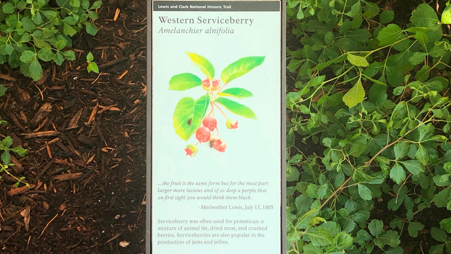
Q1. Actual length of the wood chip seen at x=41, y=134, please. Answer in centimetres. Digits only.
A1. 6.8

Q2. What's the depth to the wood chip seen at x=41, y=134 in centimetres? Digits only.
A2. 77.5

